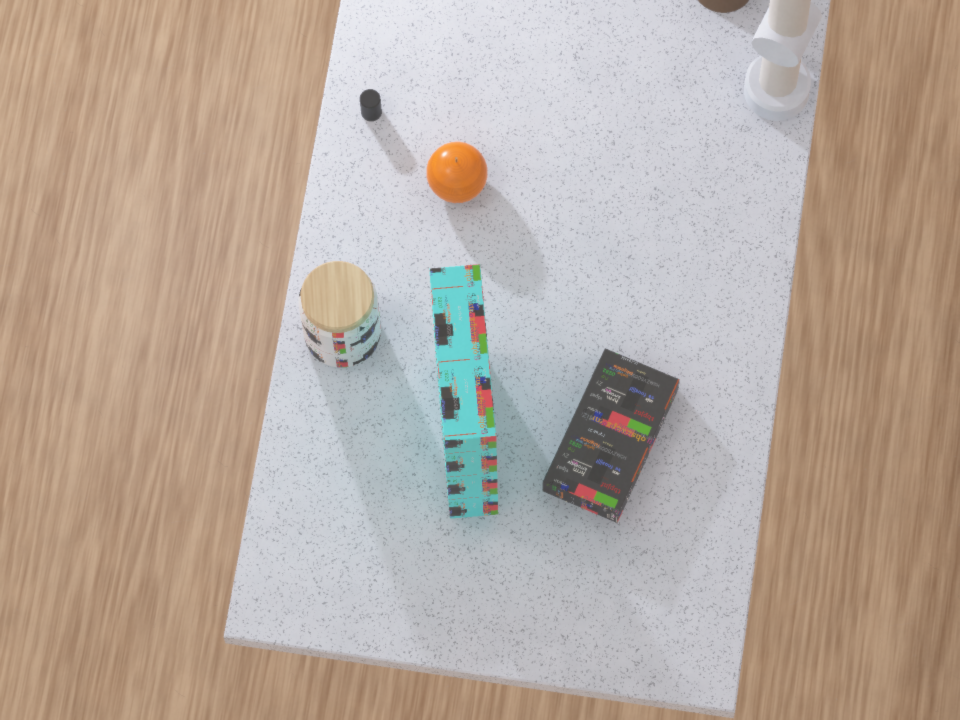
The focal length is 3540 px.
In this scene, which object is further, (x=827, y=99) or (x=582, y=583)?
(x=827, y=99)

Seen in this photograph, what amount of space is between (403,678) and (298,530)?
92.3 centimetres

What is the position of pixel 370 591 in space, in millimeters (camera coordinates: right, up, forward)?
(-119, -252, 3851)

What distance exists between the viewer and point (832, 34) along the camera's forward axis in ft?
16.625

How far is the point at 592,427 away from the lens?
3.873 metres

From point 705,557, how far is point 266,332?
4.018ft

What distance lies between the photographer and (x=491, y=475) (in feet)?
12.276

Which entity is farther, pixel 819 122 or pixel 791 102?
pixel 819 122

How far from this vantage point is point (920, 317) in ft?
16.150

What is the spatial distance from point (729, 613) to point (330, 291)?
0.556 meters

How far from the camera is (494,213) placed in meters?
3.996

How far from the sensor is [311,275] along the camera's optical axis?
3.843 m

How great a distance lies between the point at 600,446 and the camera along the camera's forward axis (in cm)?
386.6

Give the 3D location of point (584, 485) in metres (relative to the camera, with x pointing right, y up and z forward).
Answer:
(0.114, -0.137, 3.851)

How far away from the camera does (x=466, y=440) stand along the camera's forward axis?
362.2 centimetres

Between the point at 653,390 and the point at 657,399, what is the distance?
0.011 m
